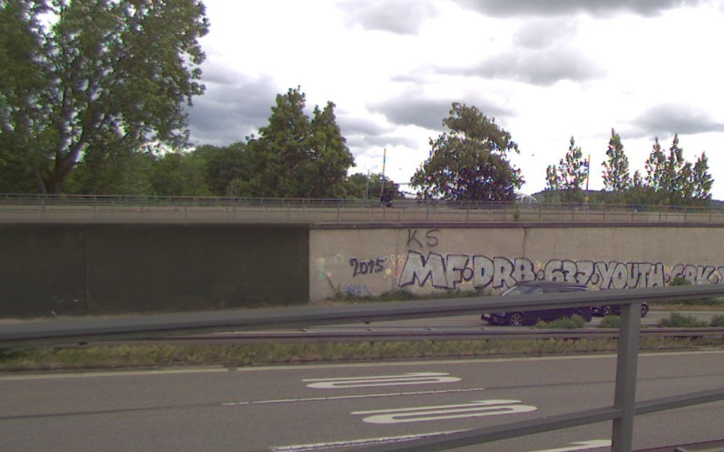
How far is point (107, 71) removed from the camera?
42.0 meters

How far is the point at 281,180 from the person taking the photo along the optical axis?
4402cm

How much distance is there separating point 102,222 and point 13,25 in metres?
11.5

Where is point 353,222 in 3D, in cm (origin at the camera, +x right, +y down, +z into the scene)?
(-33, -16, 3578)

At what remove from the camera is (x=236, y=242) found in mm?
33842

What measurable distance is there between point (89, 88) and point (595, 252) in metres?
31.6

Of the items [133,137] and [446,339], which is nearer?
[446,339]

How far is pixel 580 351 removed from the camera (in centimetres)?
2202

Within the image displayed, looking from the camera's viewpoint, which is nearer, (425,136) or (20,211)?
(20,211)

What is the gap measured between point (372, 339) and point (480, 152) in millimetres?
28397

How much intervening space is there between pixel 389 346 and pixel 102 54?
3500 centimetres

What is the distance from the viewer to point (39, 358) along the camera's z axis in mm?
17167

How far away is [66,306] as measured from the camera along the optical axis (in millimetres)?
28333

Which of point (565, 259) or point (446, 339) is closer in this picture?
point (446, 339)

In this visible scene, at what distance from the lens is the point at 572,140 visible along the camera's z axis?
63784 millimetres

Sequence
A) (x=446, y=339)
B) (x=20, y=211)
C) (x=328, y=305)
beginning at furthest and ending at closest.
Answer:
(x=20, y=211), (x=328, y=305), (x=446, y=339)

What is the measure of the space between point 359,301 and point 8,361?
1846cm

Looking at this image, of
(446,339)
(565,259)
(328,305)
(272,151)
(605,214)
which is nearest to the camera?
(446,339)

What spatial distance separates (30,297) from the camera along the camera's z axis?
2940 centimetres

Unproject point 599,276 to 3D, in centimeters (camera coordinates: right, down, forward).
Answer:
(1491, 312, 4214)

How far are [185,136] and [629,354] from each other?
3333 cm

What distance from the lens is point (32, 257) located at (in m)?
31.1

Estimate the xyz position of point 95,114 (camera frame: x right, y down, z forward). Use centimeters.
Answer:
(-1509, -624, 4358)
